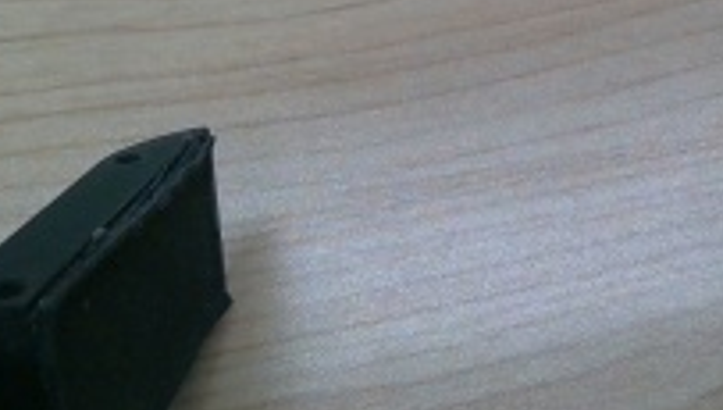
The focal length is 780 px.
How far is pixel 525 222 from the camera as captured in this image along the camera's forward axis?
0.105 meters

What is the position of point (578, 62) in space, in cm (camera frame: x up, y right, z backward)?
(2.2, 3.3, -11.4)

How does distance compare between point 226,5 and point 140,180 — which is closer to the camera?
point 140,180

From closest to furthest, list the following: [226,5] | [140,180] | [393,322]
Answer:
1. [140,180]
2. [393,322]
3. [226,5]

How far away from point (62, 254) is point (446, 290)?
0.050m

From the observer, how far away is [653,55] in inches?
4.43

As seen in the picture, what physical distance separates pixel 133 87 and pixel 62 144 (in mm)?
13

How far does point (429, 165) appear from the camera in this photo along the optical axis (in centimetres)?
11.1

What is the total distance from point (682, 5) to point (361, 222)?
0.061 m

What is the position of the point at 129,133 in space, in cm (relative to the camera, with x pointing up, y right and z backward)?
(1.1, -3.3, -11.9)

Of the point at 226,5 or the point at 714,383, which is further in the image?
the point at 226,5

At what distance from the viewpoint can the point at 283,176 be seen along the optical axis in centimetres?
11.3

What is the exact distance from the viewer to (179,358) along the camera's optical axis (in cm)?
8.6

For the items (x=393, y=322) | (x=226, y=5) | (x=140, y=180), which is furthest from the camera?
(x=226, y=5)

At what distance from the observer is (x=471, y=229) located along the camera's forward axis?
0.348ft

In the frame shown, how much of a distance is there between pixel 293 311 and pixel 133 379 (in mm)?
31

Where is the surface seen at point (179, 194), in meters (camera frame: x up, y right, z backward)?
(0.001, -0.018, -0.083)

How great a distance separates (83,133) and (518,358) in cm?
7.0

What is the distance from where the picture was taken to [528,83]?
11.3 centimetres

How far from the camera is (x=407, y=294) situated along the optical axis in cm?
10.4

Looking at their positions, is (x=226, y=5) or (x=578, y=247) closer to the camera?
(x=578, y=247)

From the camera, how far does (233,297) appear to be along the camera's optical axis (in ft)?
0.353

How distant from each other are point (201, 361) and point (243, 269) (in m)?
0.013
